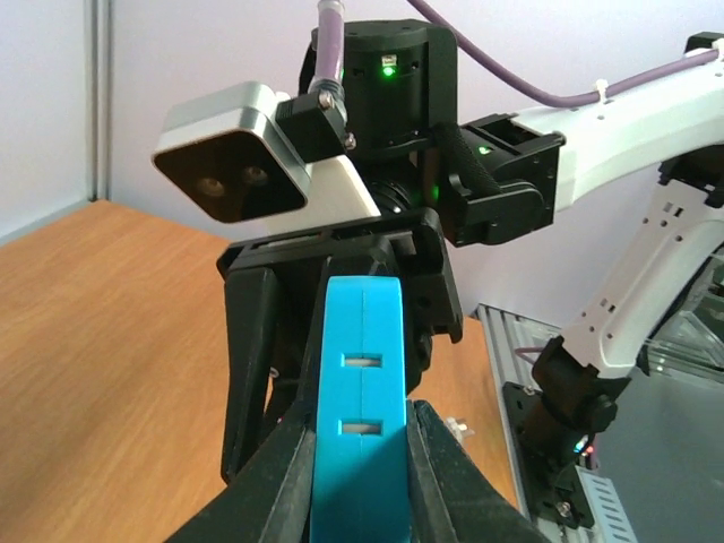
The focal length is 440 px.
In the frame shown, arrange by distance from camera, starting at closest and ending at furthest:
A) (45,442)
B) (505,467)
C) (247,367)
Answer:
1. (247,367)
2. (45,442)
3. (505,467)

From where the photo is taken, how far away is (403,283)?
0.178 m

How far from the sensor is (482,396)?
0.601 meters

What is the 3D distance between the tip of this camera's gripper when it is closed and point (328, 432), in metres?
0.017

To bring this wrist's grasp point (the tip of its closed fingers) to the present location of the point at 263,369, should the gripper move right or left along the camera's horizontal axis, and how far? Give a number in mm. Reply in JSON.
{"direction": "left", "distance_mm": 34}

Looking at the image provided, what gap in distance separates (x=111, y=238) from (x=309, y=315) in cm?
61.6

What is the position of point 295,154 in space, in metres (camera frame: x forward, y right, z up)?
(0.149, -0.021, 0.038)

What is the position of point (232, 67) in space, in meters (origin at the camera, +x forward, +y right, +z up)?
(0.683, -0.195, 0.312)

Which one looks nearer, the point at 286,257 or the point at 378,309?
the point at 378,309

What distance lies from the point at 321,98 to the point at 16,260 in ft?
2.031

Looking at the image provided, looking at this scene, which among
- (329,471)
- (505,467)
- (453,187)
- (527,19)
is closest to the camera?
(329,471)

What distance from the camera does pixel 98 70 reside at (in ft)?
2.272

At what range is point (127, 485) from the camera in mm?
371

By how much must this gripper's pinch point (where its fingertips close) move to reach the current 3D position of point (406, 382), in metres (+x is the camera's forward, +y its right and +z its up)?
(0.082, 0.019, -0.012)

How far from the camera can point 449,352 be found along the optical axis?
67.0cm

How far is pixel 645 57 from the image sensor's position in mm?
589

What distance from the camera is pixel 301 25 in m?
0.647

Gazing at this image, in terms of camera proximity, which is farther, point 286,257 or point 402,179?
point 402,179

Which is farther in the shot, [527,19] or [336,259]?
[527,19]

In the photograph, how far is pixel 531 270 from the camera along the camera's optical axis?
788 mm

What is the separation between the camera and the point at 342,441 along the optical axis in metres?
0.079

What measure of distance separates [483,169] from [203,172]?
6.21 inches

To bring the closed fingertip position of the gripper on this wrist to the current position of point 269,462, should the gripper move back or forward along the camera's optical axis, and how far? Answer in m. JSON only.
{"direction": "back", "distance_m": 0.029}

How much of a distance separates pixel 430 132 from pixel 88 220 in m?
0.664

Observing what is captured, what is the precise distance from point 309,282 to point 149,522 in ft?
1.000

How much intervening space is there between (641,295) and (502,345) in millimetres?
329

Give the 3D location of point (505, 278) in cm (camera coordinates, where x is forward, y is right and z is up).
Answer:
(80.0, 26.5, -1.9)
